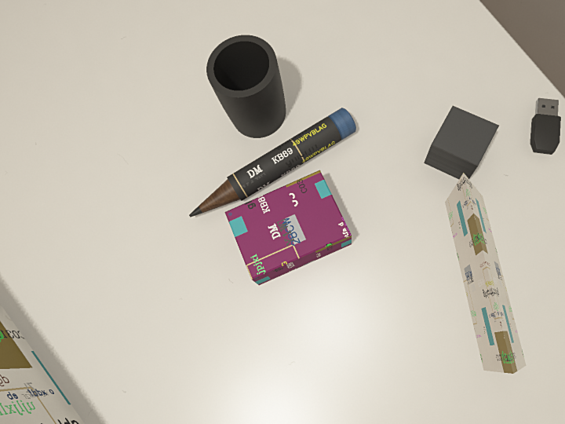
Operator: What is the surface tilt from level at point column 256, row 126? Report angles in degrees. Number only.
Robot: 87
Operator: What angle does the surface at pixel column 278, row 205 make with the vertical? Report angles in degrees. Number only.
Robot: 90
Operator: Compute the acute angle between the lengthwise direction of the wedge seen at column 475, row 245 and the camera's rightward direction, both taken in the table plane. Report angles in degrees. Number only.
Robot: 83
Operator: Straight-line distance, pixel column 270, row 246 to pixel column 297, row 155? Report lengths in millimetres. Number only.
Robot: 63
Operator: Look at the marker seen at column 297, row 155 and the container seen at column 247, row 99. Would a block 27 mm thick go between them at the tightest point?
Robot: no
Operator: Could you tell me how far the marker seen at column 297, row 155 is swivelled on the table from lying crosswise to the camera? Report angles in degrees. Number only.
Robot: 31
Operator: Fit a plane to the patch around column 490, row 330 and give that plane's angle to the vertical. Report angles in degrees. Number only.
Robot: 0
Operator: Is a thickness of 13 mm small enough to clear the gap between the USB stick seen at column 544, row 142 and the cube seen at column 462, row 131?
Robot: yes
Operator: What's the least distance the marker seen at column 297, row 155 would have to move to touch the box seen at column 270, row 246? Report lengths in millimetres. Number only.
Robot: 9
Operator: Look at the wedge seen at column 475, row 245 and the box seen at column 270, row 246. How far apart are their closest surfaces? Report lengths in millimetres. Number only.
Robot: 61
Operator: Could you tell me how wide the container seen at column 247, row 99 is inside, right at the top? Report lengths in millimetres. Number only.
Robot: 33
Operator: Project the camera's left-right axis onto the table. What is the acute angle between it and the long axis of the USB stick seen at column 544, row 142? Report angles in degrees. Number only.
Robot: 79
